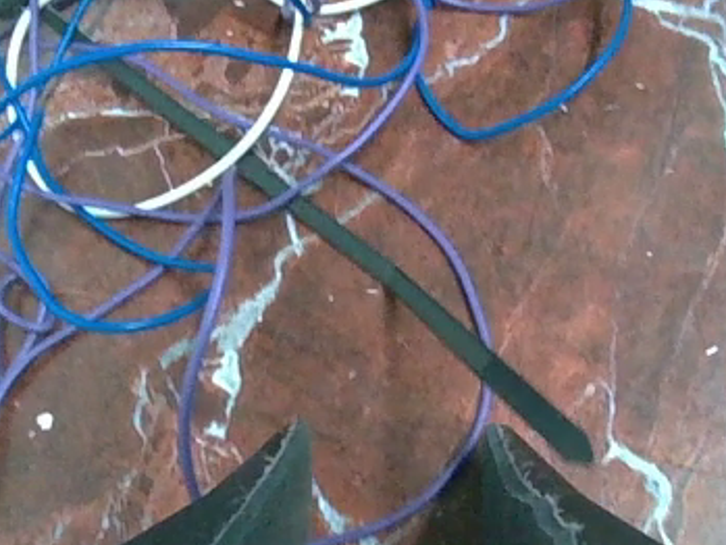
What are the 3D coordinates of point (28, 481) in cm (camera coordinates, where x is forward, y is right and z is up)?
(16.0, -6.6, -4.1)

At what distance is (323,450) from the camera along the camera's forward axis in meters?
0.15

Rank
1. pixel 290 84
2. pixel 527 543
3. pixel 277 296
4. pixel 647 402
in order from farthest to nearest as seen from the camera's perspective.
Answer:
pixel 290 84, pixel 277 296, pixel 647 402, pixel 527 543

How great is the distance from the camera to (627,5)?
7.83 inches

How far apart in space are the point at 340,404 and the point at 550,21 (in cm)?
11.0

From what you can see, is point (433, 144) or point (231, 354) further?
point (433, 144)

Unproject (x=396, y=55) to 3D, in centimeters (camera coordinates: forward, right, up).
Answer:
(20.4, 0.8, 5.3)

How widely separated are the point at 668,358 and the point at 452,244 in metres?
0.05

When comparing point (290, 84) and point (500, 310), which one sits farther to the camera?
point (290, 84)

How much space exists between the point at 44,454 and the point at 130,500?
0.070ft

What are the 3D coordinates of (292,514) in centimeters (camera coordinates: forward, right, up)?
(13.3, -1.2, -4.0)

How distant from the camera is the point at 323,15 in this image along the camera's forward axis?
21.5cm

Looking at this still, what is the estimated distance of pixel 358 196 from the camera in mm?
184

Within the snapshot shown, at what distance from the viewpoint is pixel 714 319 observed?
158mm

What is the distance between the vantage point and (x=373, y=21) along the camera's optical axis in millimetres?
211

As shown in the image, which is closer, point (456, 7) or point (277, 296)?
point (277, 296)

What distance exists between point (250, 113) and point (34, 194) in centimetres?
5.4

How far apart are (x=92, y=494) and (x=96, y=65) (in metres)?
0.11

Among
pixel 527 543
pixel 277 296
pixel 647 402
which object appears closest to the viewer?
pixel 527 543

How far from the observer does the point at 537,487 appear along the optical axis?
0.11 m

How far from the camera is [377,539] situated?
14.4 centimetres

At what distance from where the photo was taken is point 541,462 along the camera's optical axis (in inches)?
4.76

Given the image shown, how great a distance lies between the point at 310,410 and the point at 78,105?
105 millimetres
